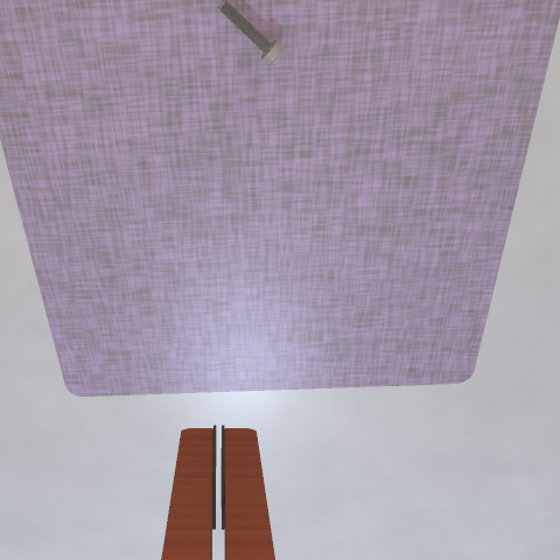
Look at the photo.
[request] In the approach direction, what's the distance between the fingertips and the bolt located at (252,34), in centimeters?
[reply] 17.1 cm
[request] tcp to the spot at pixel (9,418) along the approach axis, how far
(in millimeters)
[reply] 181 mm
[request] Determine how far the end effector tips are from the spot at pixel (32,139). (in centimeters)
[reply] 19.8 cm
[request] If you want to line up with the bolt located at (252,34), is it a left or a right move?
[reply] right
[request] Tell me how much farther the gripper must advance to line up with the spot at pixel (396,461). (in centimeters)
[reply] 17.9 cm
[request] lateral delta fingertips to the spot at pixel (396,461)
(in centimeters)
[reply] right 11.7 cm
